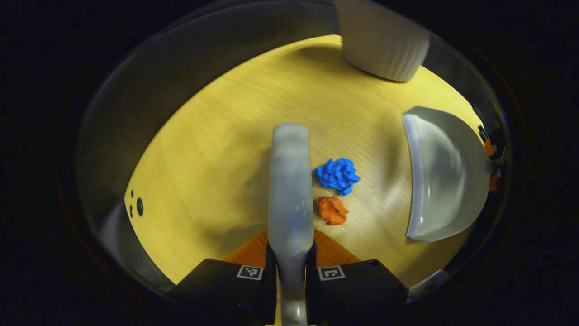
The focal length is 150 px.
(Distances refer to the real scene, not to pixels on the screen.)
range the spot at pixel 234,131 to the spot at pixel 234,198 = 11.1 cm
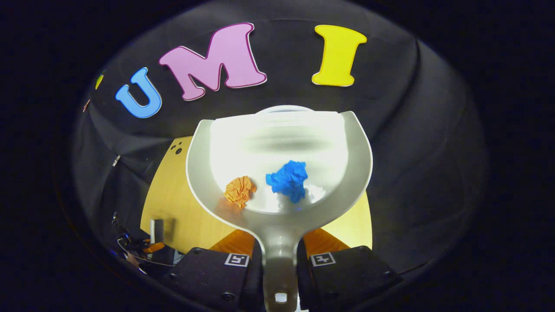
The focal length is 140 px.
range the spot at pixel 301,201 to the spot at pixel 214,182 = 10.4 cm
